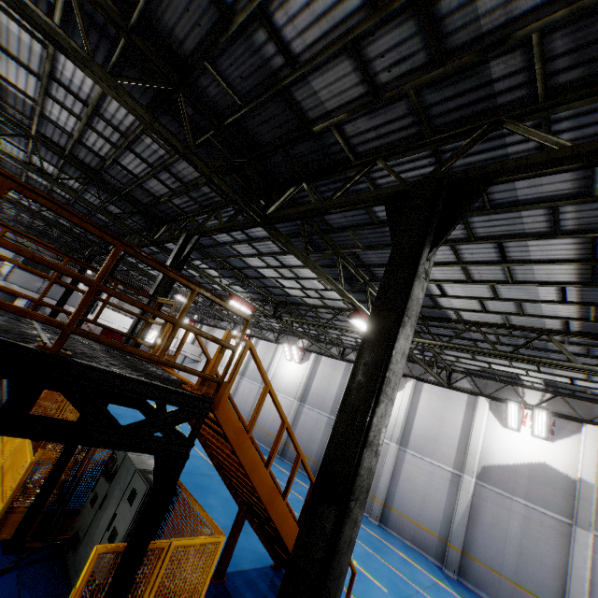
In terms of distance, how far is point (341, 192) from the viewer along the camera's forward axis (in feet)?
18.7

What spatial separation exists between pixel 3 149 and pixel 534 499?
23.8 metres

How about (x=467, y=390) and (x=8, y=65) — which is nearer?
(x=8, y=65)

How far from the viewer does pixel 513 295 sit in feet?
26.6

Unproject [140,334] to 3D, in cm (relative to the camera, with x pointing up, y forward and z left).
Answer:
(-81, 687, 364)

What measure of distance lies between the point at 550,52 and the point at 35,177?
18.6 metres

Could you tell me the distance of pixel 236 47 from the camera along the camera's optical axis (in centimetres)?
468

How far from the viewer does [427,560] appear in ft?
45.5

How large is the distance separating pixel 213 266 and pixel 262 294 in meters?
3.31

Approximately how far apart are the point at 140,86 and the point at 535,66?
22.4 ft

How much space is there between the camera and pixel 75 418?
9.89m

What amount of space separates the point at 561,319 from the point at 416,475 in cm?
1187

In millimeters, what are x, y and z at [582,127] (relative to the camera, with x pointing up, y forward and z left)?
(2252, 3928, -3725)

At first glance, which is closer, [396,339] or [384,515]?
[396,339]

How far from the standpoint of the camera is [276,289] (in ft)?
52.1

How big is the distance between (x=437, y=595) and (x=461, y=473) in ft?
17.6

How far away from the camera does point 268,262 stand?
1266cm

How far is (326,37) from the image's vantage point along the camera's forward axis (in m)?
4.09

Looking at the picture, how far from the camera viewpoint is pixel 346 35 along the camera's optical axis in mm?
3916

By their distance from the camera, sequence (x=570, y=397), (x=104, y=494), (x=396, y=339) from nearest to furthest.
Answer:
1. (x=396, y=339)
2. (x=104, y=494)
3. (x=570, y=397)

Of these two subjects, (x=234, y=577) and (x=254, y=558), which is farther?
(x=254, y=558)

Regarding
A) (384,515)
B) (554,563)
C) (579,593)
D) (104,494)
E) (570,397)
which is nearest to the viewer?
(104,494)

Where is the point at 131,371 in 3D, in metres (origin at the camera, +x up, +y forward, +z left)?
(-0.92, 3.80, 2.13)
